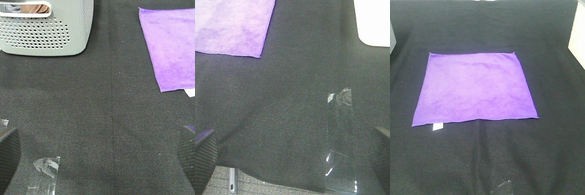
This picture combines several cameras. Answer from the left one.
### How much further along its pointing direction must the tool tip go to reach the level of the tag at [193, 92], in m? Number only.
0.262

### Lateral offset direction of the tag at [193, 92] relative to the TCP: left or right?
right

